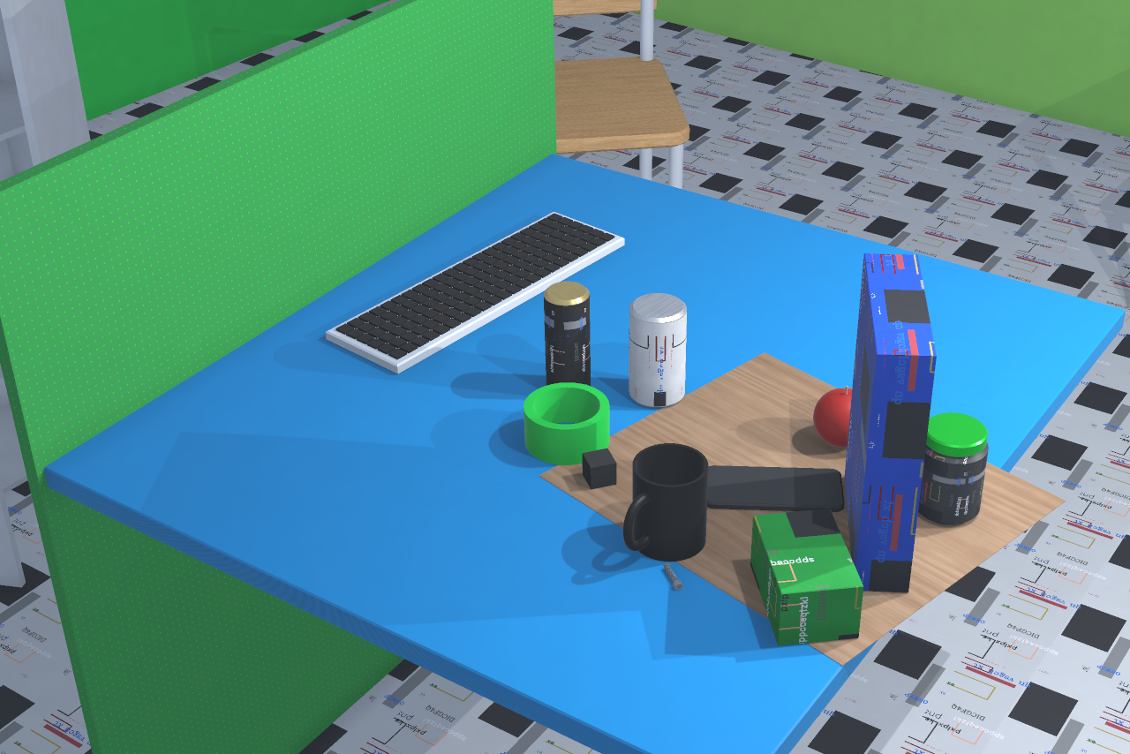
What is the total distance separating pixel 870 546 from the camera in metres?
1.61

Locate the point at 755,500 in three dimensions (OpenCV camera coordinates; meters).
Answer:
(0.203, 0.132, 1.763)

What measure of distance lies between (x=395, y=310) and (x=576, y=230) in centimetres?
31.6

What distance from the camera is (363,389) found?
1981 millimetres

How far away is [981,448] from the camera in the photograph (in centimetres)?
168.9

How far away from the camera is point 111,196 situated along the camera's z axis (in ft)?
5.97

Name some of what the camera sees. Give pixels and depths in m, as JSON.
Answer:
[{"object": "mug", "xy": [667, 508], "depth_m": 1.655}, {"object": "bolt", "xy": [673, 577], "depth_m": 1.659}]

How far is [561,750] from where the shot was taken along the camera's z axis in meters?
2.44

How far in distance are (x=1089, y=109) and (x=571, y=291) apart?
280.6cm

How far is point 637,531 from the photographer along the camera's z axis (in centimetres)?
169.4

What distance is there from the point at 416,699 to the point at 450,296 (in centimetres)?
72.7

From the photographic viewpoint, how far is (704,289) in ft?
7.13

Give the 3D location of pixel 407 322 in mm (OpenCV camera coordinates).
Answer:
(-199, -68, 2080)

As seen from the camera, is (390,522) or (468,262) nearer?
(390,522)

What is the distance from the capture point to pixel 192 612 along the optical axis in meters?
2.15

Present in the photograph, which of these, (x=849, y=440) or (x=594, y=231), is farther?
(x=594, y=231)

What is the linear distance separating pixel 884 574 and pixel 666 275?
0.69m

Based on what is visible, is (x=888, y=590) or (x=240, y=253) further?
(x=240, y=253)
